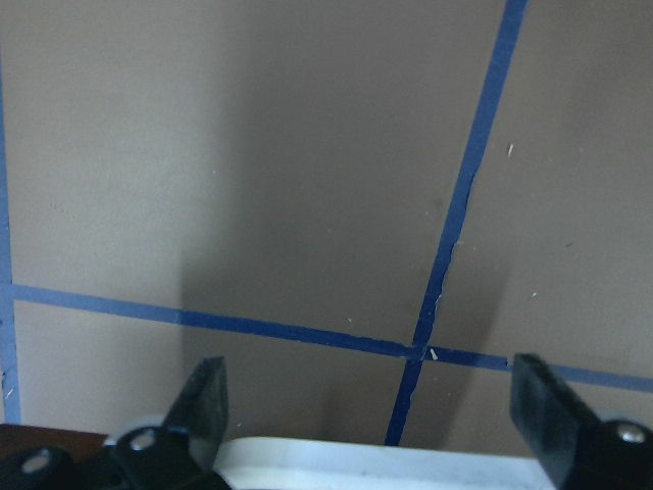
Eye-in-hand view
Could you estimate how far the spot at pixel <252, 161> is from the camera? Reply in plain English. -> Along the camera's viewing axis, the spot at pixel <252, 161> is 24.4 centimeters out.
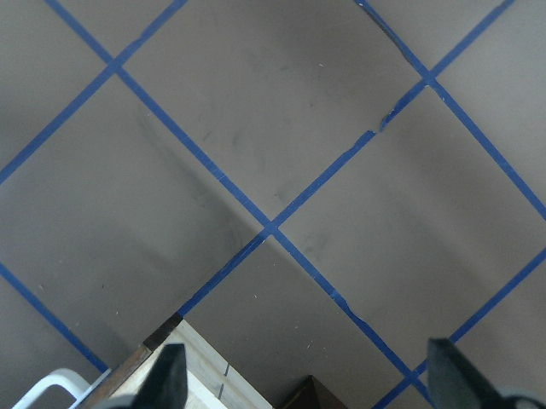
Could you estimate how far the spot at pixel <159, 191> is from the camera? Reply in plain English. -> Along the camera's viewing axis, the spot at pixel <159, 191> is 43.0 centimeters out.
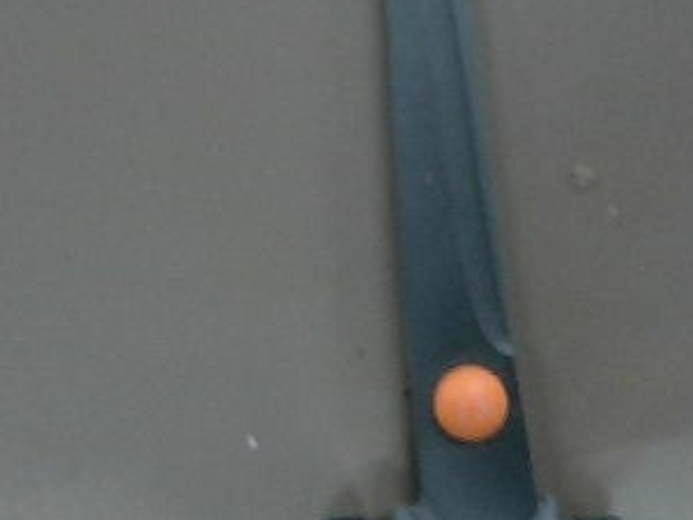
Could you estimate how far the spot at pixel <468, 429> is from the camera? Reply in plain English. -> Along the camera's viewing axis, the spot at pixel <468, 429> is 14.5 centimeters out.
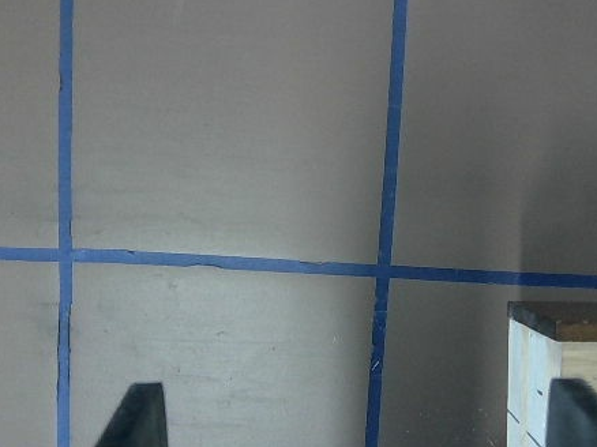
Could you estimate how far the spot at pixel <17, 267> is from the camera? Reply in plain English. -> Along the camera's viewing axis, the spot at pixel <17, 267> is 48.2 centimeters out.
